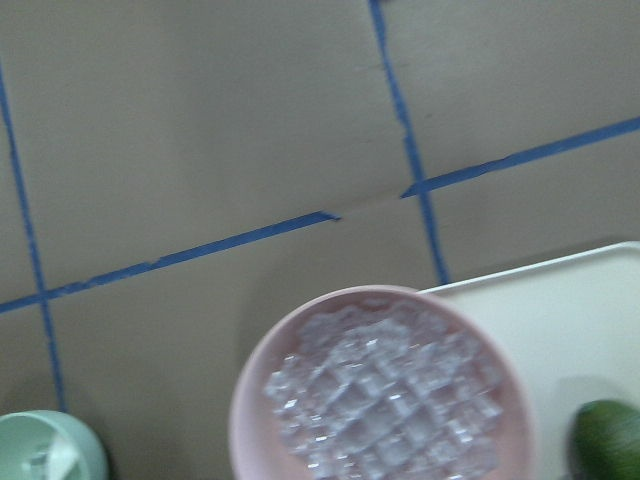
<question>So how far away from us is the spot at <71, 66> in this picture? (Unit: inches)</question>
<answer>Approximately 18.9 in.</answer>
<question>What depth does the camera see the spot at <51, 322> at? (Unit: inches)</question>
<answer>I'd say 18.8 in.</answer>
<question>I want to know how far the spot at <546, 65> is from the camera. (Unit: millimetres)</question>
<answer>It's roughly 376 mm from the lens.</answer>
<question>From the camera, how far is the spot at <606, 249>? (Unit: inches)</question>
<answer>14.3 in.</answer>
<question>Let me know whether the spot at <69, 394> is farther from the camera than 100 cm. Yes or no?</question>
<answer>no</answer>
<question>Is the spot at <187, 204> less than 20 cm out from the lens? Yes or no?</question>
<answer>no</answer>
